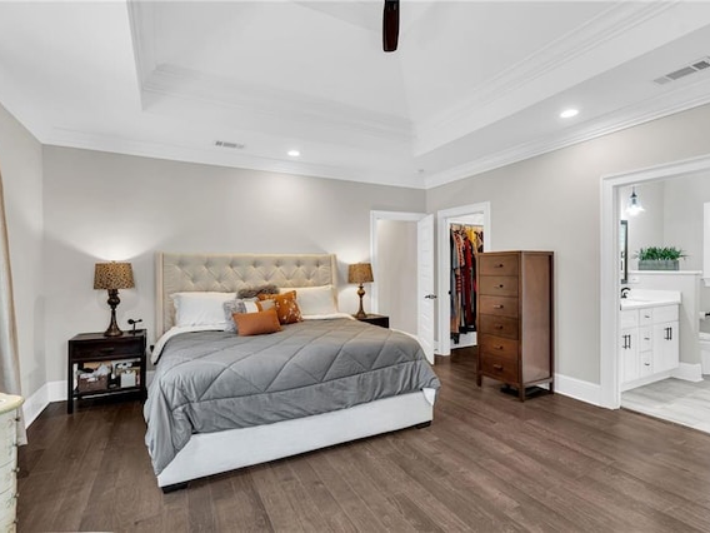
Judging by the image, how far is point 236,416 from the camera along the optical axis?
2.41m

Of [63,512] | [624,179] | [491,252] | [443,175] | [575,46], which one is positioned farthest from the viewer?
[443,175]

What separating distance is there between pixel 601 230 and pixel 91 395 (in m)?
4.96

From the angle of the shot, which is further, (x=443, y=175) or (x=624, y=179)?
(x=443, y=175)

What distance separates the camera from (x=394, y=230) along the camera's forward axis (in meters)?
6.35

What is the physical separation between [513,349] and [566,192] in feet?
5.38

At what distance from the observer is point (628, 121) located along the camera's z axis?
3273 millimetres

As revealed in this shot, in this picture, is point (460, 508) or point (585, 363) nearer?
point (460, 508)

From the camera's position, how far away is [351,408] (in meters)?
2.82

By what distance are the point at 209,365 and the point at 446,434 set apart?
1.85 meters

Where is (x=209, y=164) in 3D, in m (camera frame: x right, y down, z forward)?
(-1.65, -1.15, 4.35)

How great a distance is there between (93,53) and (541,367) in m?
4.44

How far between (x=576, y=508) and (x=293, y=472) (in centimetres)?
164

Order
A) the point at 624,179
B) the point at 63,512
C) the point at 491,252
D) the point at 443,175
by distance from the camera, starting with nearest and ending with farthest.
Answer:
the point at 63,512 → the point at 624,179 → the point at 491,252 → the point at 443,175

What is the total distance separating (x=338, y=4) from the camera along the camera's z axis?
291 centimetres

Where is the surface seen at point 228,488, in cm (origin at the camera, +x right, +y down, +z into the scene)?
(-75, 132, 229)

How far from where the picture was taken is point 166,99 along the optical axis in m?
3.18

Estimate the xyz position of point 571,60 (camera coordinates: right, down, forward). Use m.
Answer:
(1.56, -1.48, 2.77)

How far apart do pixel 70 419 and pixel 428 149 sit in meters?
4.26

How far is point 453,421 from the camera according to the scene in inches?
128

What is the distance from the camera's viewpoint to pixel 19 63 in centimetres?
250

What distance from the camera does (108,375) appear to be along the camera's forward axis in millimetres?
3625

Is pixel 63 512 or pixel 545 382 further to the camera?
pixel 545 382
